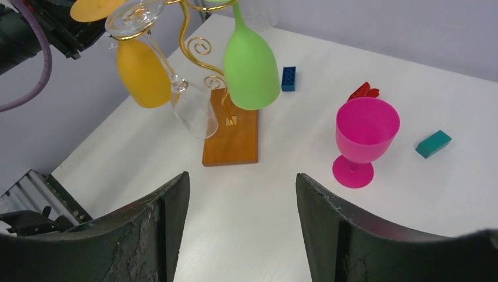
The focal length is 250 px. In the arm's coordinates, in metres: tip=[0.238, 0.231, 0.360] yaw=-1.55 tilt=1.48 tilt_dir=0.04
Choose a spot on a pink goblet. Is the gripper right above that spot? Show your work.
Pink goblet: at (367, 120)
Going straight down, the gripper lands at: (287, 268)
Gap right in the picture ≈ 0.150 m
Gap up in the picture ≈ 0.183 m
Picture right, in the arm's axes = (cos(yaw), sin(yaw)) = (cos(-1.55), sin(-1.55)) = (0.021, -1.000)
Picture up, in the arm's axes = (-sin(yaw), cos(yaw)) = (1.000, 0.021)
Move = gap right × picture right + gap up × picture up = 0.150 × (0.021, -1.000) + 0.183 × (1.000, 0.021) = (0.186, -0.146) m
New position = tip + move = (0.238, 0.231) + (0.186, -0.146) = (0.424, 0.085) m
Length of the move = √(0.186² + (-0.146)²) = 0.236 m
Lined up (within 0.02 m)? 0.236 ≥ 0.02, so no
